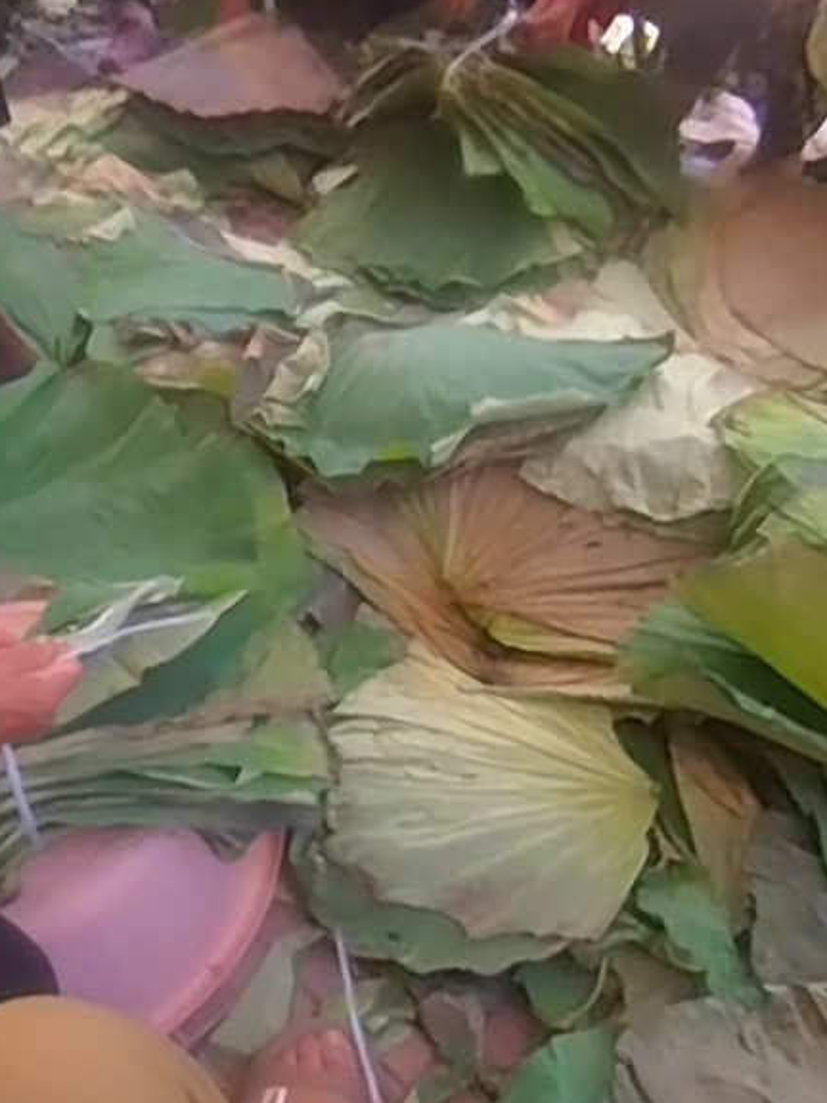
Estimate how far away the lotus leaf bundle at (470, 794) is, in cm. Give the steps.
Edge pixels: (326, 796), (657, 796)
Actual size ≈ 31.1 cm
Size in pixels = 657 − 326 = 331 px
Focal length ≈ 1080 px
Distance = focal length × actual size / size in pixels = 1080 × 31.1 / 331 = 101.5 cm
